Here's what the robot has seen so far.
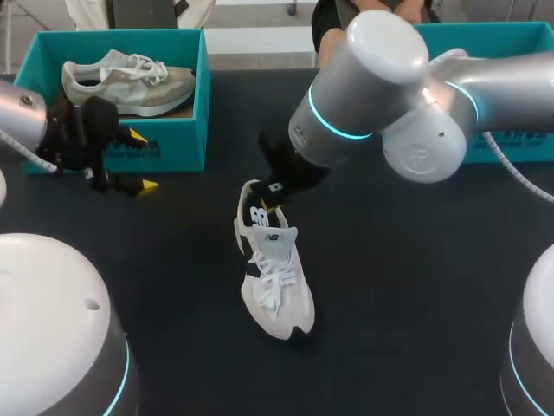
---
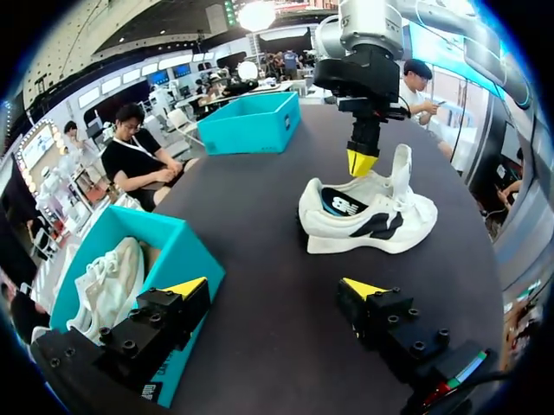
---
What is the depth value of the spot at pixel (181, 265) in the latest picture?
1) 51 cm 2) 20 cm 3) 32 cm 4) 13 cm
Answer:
2
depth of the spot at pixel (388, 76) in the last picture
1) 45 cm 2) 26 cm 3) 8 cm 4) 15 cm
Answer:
4
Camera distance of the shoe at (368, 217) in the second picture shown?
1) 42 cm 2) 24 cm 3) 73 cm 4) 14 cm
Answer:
2
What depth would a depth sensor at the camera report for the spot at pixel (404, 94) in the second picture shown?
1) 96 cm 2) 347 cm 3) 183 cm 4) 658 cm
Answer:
1
